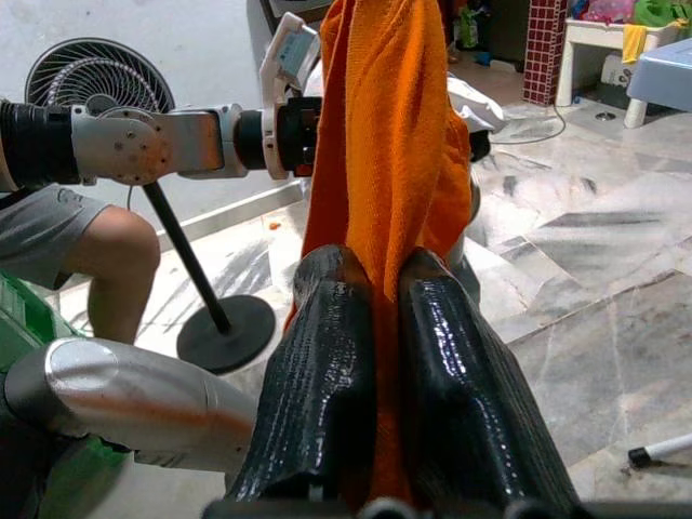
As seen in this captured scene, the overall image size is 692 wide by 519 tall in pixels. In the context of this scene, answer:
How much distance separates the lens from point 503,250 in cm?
132.3

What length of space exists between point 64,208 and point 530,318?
3.422 feet

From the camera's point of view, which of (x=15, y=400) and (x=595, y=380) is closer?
(x=15, y=400)

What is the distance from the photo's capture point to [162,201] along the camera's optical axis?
3.302 ft

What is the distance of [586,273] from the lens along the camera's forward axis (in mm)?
1187

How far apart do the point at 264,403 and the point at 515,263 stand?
130.9 centimetres

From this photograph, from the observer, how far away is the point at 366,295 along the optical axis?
0.071m

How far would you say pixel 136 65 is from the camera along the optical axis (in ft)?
2.431

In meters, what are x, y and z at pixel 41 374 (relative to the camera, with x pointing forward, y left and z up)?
(0.338, 0.234, -0.092)

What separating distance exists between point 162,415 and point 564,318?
0.996 metres

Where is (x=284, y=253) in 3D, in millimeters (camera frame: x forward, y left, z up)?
(1542, 212, 7)

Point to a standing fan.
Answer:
(103,76)

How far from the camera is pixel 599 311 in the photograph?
108.3 cm

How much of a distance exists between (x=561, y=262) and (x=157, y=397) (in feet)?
3.801

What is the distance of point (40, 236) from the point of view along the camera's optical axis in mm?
730

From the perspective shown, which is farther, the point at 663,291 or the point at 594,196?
the point at 594,196

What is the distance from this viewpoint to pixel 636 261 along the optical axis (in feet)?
3.898

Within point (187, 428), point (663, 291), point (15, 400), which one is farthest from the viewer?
point (663, 291)
